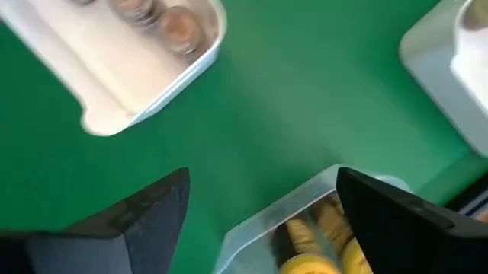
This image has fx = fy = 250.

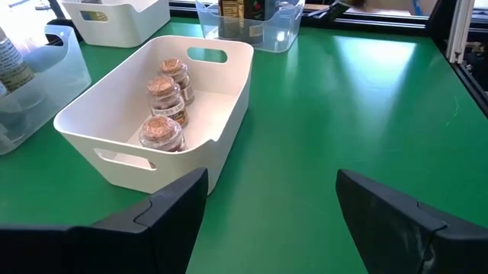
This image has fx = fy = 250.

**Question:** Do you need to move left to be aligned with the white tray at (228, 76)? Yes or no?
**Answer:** yes

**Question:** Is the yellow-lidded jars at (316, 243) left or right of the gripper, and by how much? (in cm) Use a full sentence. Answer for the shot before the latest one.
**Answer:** The sideways correction needed to align the end effector with the yellow-lidded jars at (316, 243) is 4.8 centimeters to the right.

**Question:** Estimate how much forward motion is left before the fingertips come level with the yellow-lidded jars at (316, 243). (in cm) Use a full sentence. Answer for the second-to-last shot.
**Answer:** The yellow-lidded jars at (316, 243) lie ahead of the gripper tips, along the gripper axis, by 5.8 centimeters.

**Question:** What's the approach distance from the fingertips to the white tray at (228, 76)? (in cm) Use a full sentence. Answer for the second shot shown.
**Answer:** The remaining forward travel before the fingers are even with the white tray at (228, 76) is 25.0 centimeters.

